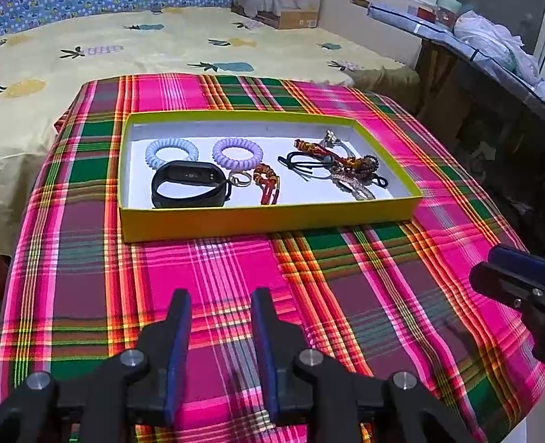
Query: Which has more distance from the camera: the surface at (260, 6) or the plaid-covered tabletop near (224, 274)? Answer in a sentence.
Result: The surface at (260, 6) is deeper.
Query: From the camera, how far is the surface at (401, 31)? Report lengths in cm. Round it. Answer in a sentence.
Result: I'd estimate 118 cm.
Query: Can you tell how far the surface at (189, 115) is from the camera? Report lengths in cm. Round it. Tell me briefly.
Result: Maybe 31 cm.
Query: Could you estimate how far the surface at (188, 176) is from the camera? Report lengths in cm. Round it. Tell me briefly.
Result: About 27 cm.
